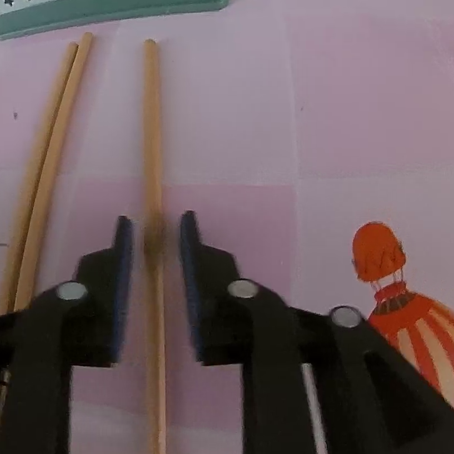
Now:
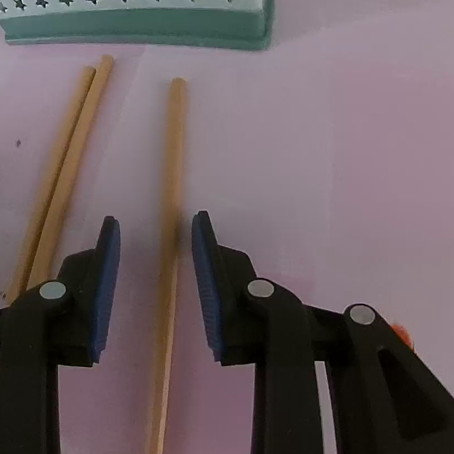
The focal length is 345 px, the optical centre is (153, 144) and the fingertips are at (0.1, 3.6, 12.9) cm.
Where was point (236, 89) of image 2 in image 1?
[200, 41]
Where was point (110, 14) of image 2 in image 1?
out of view
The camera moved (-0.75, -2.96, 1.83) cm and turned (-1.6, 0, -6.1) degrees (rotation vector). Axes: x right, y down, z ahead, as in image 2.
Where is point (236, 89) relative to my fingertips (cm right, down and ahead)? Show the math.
Same point in image 1: (200, 41)
Lens distortion: small
Without the rotation = (200, 41) rotated by (1.6, 0, 6.1) degrees = (212, 36)
Shift in y = 36 - 89 = -53 px
Pixels from centre = 36 - 144 = -108 px
Depth = (focal length × move down - pixels from centre × move ahead) / shift = (345 × (-2.96) - (-108) × 1.83) / (-53) = (-1021.2 - (-197.64)) / (-53) = -823.56 / (-53) = 15.5 cm
Right of the camera = (x - centre x) × depth / focal length = (236 - 153) × 15.5 / 345 = 3.7 cm
Down from the camera = (y - centre y) × depth / focal length = (89 - 144) × 15.5 / 345 = -2.5 cm
Offset = (right, down, depth) - fingertips = (3.7, -2.5, 15.5) - (0.1, 3.6, 12.9) = (3.6, -6.1, 2.6) cm
Would the fingertips close on that exact spot? no
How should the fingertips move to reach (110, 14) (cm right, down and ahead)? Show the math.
Same point in image 1: out of view, so can't triangulate
Depth by eye ≈ 17.4 cm
Right of the camera ≈ -2.3 cm
Down from the camera ≈ -7.0 cm
Offset = (right, down, depth) - fingertips = (-2.3, -7.0, 17.4) - (0.1, 3.6, 12.9) = (-2.4, -10.6, 4.5) cm
Would the fingertips close on that exact spot? no
